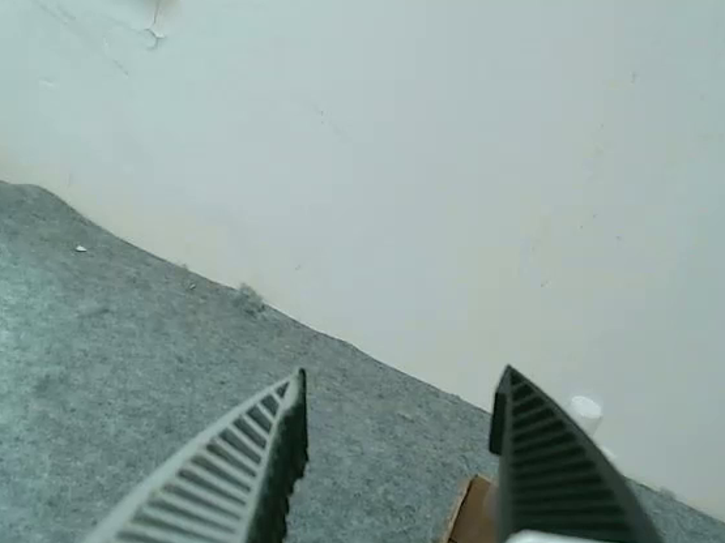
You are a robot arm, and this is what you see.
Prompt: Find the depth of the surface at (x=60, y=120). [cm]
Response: It's roughly 63.4 centimeters from the lens.

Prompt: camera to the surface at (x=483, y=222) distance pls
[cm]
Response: Roughly 50.2 centimeters.

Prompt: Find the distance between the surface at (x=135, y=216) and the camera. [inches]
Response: Somewhere near 25.5 inches.

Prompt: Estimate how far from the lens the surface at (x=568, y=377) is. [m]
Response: I'd estimate 0.529 meters.

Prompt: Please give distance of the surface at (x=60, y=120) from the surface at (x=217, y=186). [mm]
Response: Best guess: 192 millimeters.

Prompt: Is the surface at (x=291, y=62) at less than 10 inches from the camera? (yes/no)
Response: No.

